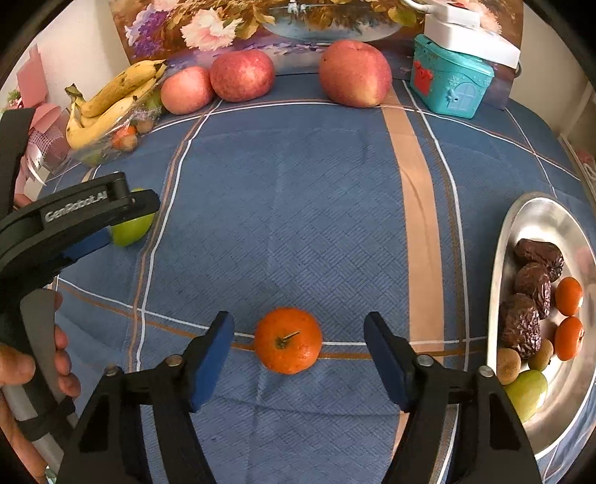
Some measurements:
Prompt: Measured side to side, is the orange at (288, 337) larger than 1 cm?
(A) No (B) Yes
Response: B

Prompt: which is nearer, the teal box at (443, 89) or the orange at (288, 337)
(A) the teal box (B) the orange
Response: B

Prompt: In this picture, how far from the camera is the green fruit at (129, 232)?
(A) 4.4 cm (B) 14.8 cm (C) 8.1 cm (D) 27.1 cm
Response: B

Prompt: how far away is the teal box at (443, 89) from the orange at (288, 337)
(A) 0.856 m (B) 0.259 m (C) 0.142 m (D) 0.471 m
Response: B

